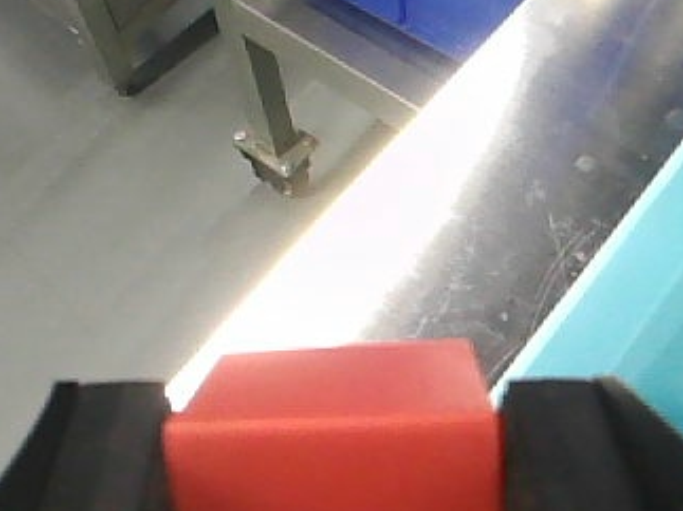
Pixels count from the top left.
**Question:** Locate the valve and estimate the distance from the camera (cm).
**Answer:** not in frame

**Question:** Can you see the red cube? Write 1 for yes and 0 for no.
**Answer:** 1

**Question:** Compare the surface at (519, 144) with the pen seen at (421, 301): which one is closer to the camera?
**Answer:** no pen visible

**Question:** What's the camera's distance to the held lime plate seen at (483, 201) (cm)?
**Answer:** not in view

